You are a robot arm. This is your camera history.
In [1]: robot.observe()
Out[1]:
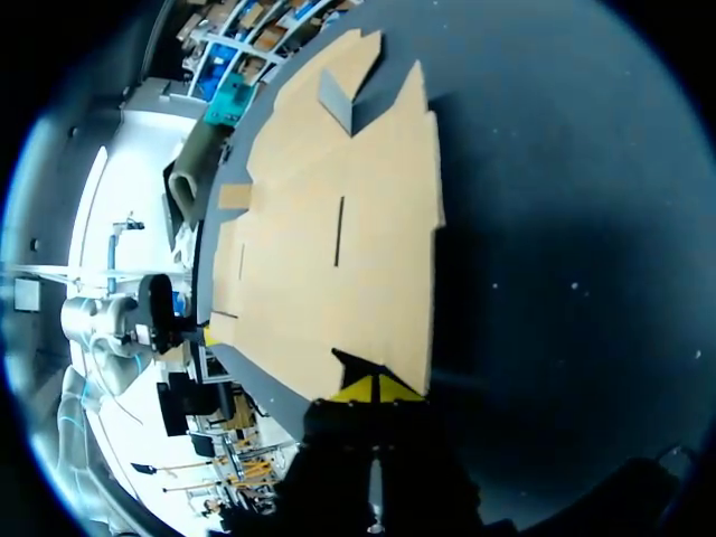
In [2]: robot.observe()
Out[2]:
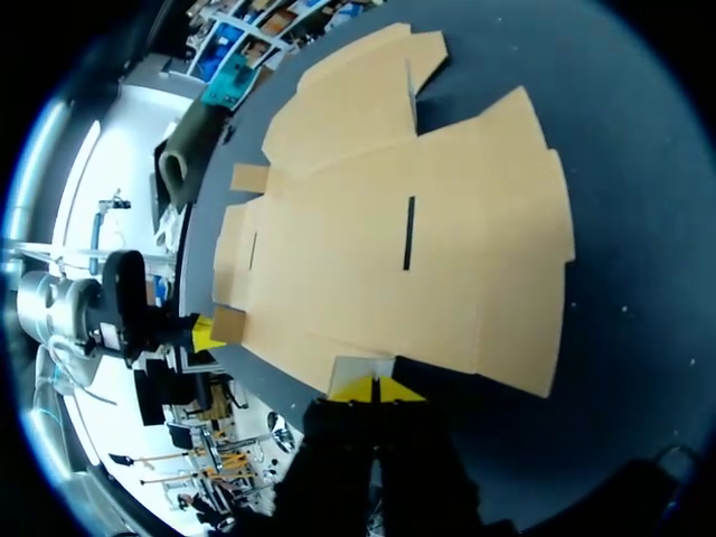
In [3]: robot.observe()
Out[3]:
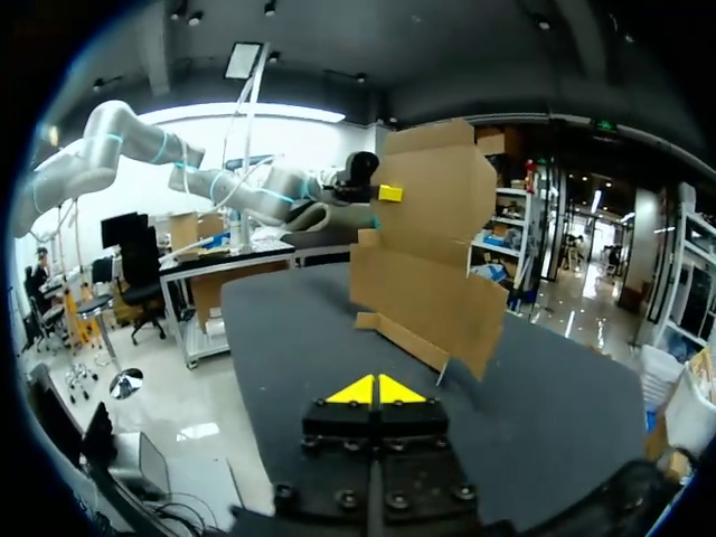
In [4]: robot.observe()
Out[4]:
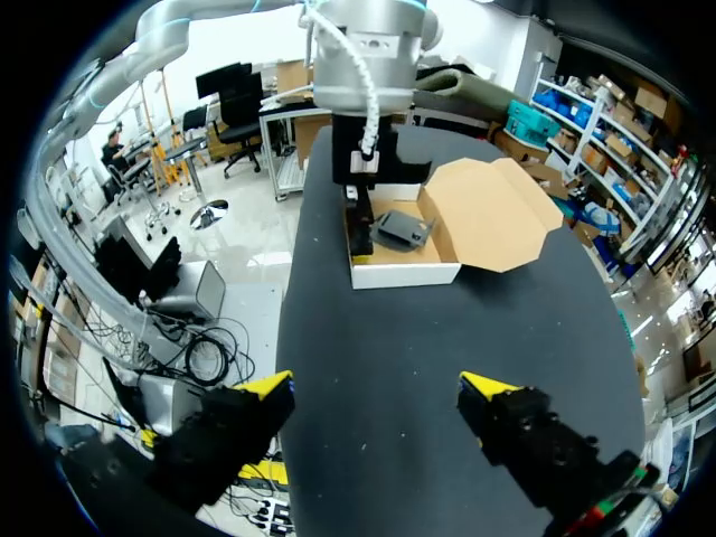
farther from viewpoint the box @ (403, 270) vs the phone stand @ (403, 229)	The phone stand.
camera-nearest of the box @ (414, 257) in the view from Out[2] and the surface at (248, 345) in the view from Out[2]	The box @ (414, 257) in the view from Out[2].
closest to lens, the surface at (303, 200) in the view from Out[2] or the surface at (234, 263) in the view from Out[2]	The surface at (303, 200) in the view from Out[2].
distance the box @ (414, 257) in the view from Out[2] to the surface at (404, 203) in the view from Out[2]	1.4 in.
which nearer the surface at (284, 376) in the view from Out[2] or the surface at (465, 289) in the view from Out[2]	The surface at (465, 289) in the view from Out[2].
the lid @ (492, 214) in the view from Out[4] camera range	11.7 in.
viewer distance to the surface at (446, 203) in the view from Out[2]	4.6 in.
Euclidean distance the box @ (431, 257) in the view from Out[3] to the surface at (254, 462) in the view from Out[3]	43.5 in.
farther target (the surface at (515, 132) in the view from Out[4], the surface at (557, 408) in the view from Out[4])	The surface at (515, 132) in the view from Out[4].
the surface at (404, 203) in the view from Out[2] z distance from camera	5.2 in.
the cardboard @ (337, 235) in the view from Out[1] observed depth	5.4 in.
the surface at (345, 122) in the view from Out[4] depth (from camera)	7.0 in.
